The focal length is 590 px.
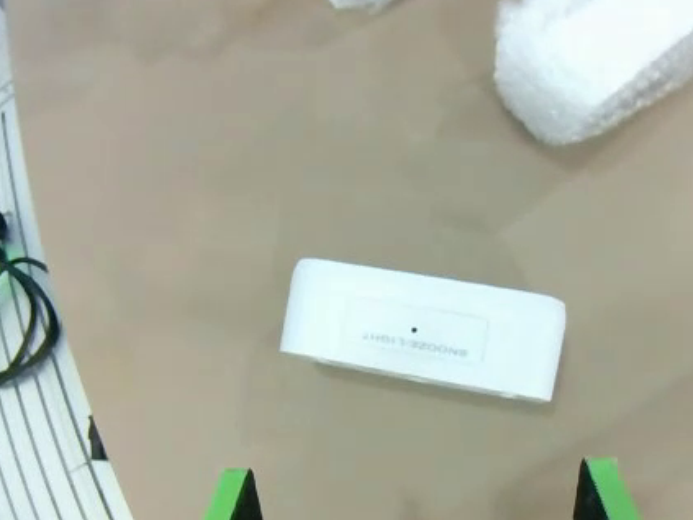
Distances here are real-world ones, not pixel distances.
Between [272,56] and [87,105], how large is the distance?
0.163 meters

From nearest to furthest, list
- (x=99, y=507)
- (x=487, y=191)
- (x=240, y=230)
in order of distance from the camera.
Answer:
(x=487, y=191)
(x=240, y=230)
(x=99, y=507)

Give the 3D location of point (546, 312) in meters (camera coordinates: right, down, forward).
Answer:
(0.090, 0.023, 0.258)

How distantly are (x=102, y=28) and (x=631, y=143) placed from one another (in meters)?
0.442

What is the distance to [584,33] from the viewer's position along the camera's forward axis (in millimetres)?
280

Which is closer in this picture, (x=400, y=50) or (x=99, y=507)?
(x=400, y=50)

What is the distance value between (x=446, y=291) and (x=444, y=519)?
5.23 inches

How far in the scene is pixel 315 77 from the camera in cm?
40.8

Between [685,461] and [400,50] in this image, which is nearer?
[685,461]

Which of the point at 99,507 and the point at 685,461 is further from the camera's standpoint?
the point at 99,507

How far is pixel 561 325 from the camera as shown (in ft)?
0.853

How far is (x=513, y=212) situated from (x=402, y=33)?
0.157 meters

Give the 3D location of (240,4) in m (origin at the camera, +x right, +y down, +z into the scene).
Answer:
(-0.089, -0.206, 0.448)

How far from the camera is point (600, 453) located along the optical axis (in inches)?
11.61

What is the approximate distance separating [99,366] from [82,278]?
67 mm

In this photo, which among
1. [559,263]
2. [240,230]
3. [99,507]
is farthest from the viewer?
[99,507]

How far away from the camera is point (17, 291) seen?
580mm

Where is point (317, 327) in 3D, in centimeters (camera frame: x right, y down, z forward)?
(-1.4, 3.1, 27.8)

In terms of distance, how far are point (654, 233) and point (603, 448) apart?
131 mm

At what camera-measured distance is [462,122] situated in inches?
14.67

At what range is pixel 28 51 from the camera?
499 mm

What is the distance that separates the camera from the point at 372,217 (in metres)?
0.366

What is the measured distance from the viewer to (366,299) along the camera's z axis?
0.276 meters
